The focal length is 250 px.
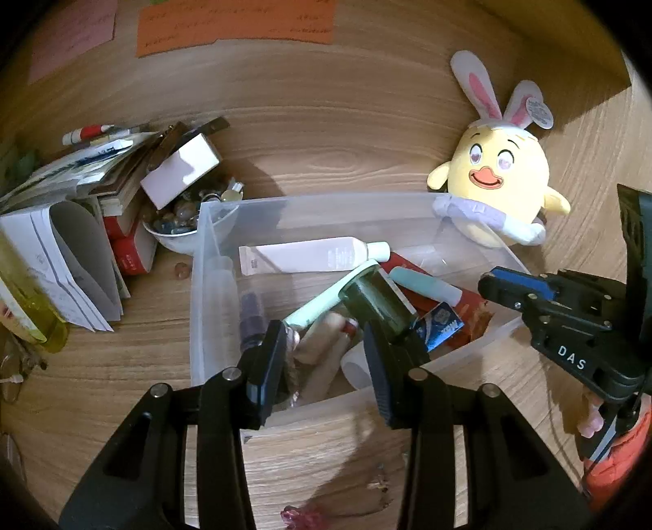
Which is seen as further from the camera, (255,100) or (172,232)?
(255,100)

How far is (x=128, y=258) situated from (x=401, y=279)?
0.257m

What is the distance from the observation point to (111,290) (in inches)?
6.38

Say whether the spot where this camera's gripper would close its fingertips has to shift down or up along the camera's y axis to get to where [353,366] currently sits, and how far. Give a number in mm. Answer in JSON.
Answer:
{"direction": "down", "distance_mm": 30}

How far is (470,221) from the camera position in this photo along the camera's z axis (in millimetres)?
236

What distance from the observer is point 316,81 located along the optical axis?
221 mm

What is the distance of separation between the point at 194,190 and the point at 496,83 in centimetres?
45.1

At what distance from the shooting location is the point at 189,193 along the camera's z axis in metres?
0.204

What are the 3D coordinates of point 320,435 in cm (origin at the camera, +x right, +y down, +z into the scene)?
(-0.4, 11.5, 13.9)

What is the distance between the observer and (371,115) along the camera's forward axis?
0.268 metres

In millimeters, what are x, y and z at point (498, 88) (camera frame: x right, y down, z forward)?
(278, -282, 253)

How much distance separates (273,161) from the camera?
0.276m

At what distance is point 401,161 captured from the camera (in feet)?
1.074

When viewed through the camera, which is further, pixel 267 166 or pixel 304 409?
pixel 267 166

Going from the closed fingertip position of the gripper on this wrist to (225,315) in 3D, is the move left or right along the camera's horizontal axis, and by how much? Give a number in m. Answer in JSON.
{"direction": "left", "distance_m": 0.068}

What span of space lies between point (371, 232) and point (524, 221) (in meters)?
0.200

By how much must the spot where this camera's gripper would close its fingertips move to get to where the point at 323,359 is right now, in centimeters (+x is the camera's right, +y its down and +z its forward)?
(-0.1, 3.1, 3.4)

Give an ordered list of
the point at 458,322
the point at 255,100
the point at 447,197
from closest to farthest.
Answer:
the point at 458,322 → the point at 255,100 → the point at 447,197

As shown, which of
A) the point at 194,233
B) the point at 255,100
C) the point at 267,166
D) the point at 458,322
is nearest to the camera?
the point at 458,322

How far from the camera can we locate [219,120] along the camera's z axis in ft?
0.630

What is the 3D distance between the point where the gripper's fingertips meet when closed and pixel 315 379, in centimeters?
5.0

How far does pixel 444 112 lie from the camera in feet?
0.925

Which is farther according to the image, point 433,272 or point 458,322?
point 433,272

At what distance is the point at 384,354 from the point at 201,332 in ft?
0.268

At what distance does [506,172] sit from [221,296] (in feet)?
1.066

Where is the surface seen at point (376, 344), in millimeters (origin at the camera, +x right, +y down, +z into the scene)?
(21, 33, 98)

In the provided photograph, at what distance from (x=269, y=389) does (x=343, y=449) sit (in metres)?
0.104
